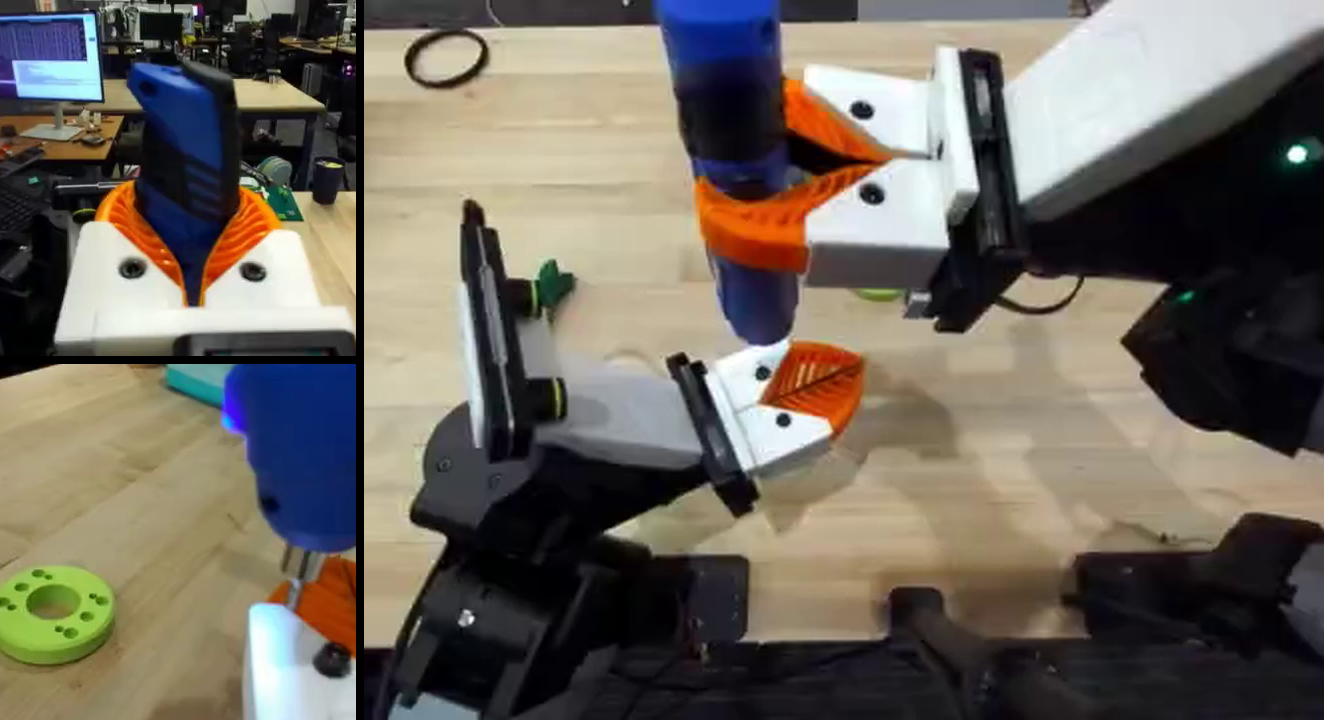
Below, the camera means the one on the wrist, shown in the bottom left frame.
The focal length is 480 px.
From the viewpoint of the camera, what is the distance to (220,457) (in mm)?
612

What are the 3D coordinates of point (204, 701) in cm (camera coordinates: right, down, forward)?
(1.9, 10.8, 32.3)

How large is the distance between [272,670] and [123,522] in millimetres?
388

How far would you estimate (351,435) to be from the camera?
0.09 metres

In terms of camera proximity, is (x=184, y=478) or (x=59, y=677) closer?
(x=59, y=677)

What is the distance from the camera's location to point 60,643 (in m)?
0.33

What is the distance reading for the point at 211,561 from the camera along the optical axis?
1.447ft

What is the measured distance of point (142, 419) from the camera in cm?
67.5

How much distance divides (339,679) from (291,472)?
0.04m

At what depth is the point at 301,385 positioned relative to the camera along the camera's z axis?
86 millimetres

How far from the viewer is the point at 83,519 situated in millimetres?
470

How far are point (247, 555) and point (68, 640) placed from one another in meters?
0.20

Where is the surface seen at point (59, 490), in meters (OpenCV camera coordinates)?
(-0.120, -0.053, 0.504)

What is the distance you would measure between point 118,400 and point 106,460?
0.19 meters

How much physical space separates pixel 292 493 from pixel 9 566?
0.34 m

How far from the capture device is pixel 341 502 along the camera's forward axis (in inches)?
3.91

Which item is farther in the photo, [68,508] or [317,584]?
[68,508]

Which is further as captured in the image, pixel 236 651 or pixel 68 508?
pixel 68 508

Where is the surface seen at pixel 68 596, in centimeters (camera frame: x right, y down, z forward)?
(-8.1, 4.1, 36.9)

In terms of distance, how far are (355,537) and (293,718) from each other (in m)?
0.04

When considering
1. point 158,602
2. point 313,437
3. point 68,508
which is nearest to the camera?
point 313,437

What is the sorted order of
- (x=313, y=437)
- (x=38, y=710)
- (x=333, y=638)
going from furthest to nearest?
(x=38, y=710), (x=333, y=638), (x=313, y=437)

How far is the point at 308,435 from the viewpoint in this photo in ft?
0.30
